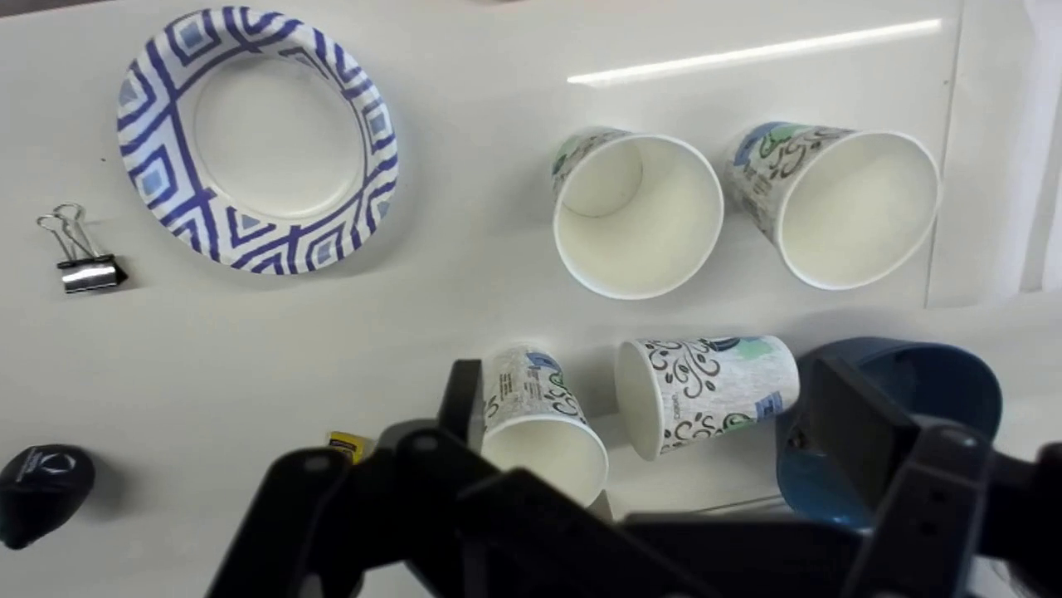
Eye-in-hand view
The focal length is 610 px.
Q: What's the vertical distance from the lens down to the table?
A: ~40.4 centimeters
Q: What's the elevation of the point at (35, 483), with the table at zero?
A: ~4.5 centimeters
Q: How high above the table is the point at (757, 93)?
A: ~0.0 centimeters
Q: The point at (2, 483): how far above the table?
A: ~4.0 centimeters
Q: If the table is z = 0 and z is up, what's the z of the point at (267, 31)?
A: ~3.6 centimeters
